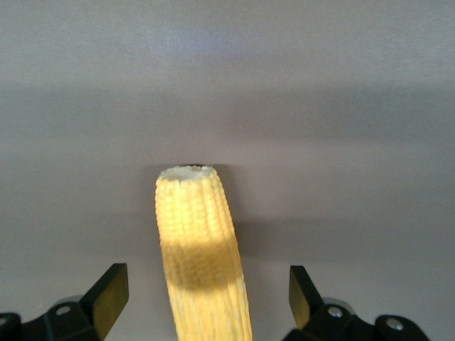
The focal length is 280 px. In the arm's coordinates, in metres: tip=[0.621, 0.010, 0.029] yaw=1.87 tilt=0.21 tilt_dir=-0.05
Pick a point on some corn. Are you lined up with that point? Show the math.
Corn: pixel (197, 241)
Where the gripper would land: (211, 271)
Gap right in the picture ≈ -0.006 m
Gap up in the picture ≈ 0.024 m
Picture right, in the arm's axes = (cos(yaw), sin(yaw)) = (cos(1.87), sin(1.87)) = (-0.295, 0.956)
Picture up, in the arm's axes = (-sin(yaw), cos(yaw)) = (-0.956, -0.295)
Move = gap right × picture right + gap up × picture up = -0.006 × (-0.295, 0.956) + 0.024 × (-0.956, -0.295) = (-0.021, -0.013) m
New position = tip + move = (0.621, 0.010) + (-0.021, -0.013) = (0.600, -0.003) m
Distance to move = √((-0.021)² + (-0.013)²) = 0.025 m
Lined up (within 0.02 m)? 0.025 ≥ 0.02, so no
